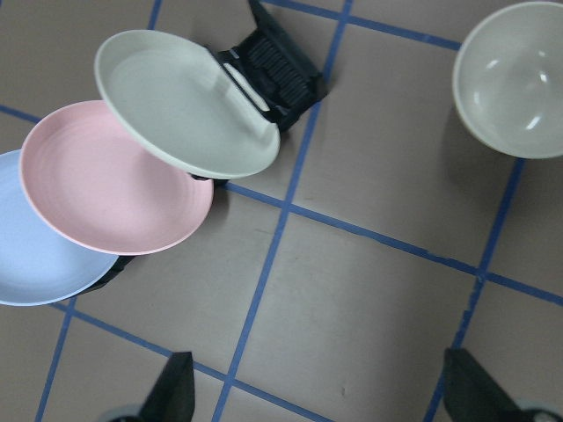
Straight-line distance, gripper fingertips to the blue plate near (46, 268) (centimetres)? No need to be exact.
44
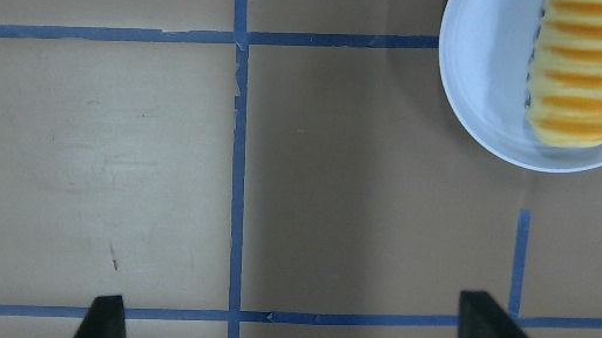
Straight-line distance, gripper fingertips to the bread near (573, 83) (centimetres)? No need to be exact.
33
